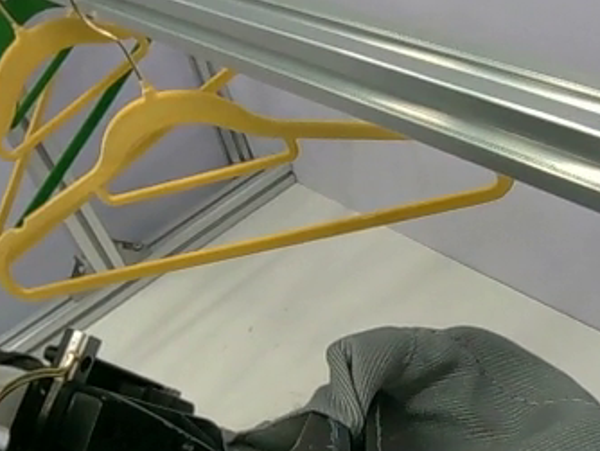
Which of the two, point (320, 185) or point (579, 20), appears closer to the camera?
point (579, 20)

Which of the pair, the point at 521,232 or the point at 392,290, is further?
the point at 392,290

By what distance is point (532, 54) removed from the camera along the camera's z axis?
613 millimetres

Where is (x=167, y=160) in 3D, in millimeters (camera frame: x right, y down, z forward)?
(-189, -91, 1064)

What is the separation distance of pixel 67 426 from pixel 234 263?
75.5 cm

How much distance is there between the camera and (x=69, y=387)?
23.8 cm

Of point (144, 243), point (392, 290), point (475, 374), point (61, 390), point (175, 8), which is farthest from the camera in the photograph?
point (144, 243)

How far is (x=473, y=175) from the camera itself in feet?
2.522

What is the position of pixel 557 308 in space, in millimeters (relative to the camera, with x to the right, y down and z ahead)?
(299, 95, 788)

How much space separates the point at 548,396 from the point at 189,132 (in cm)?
95.7

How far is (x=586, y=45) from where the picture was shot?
56.7 cm

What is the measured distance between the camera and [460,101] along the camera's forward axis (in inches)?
10.00

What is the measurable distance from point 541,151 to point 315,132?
0.793ft

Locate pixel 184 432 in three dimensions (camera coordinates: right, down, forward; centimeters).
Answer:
(-4.3, 7.7, 26.0)

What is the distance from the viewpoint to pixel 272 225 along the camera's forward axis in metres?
1.031

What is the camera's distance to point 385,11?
72.4cm

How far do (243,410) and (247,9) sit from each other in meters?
0.550

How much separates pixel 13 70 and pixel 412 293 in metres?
0.503

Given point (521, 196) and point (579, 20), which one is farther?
point (521, 196)

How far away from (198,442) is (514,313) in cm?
61.6

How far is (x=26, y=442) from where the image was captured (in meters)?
0.232

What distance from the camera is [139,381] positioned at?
288mm

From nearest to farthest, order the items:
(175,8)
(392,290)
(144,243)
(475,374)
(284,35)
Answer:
(475,374) → (284,35) → (175,8) → (392,290) → (144,243)
